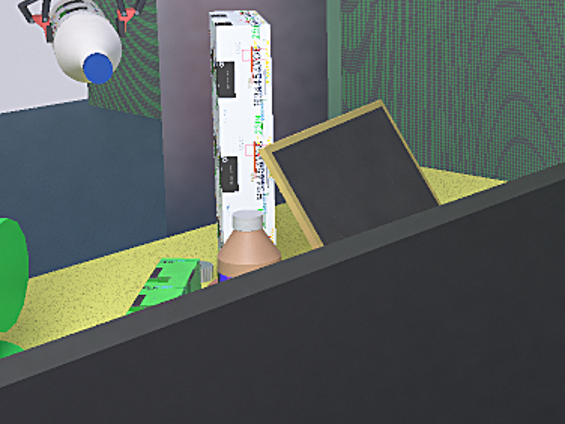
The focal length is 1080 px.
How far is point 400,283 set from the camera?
49.0cm

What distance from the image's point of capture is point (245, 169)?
1168 mm

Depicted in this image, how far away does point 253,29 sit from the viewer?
1.129 metres

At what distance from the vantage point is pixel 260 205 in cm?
118.0

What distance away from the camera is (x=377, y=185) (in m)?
1.277

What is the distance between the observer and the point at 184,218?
114.25 inches

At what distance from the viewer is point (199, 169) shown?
2.818 metres

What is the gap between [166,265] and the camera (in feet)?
3.368

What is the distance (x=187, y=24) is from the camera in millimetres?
2734
